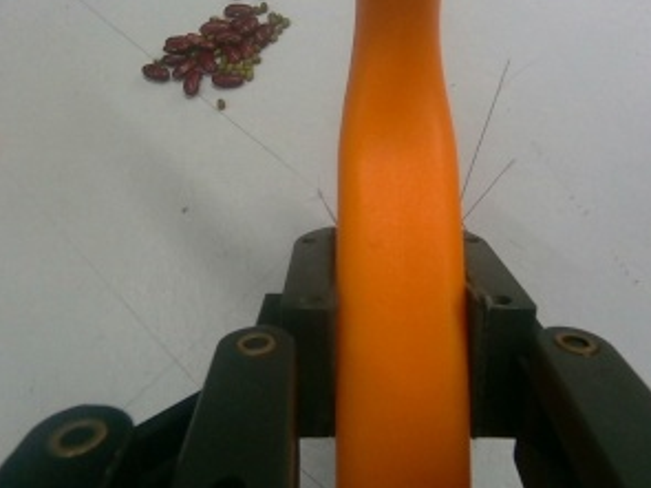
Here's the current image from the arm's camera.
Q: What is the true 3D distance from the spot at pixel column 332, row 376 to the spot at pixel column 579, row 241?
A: approximately 0.166 m
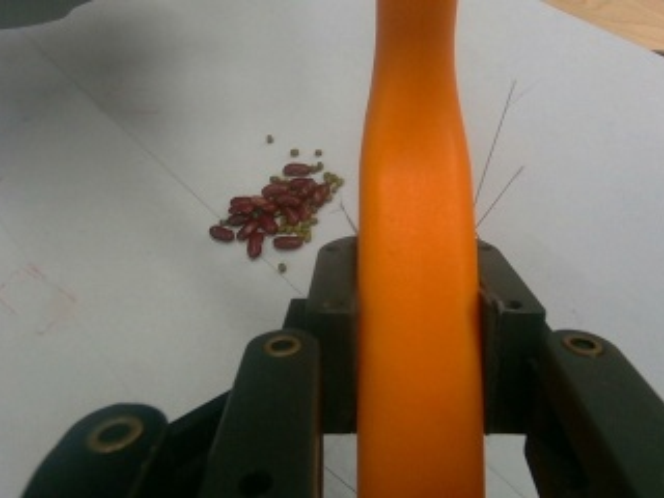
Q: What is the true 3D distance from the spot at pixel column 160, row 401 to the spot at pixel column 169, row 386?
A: approximately 0.007 m
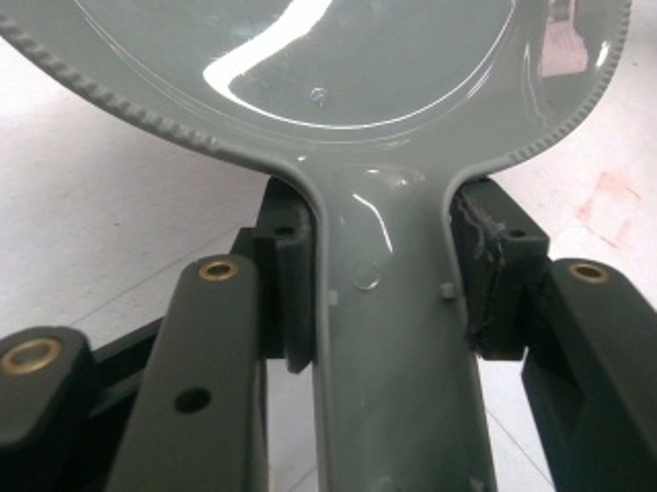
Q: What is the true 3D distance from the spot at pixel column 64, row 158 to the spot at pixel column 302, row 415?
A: approximately 0.141 m
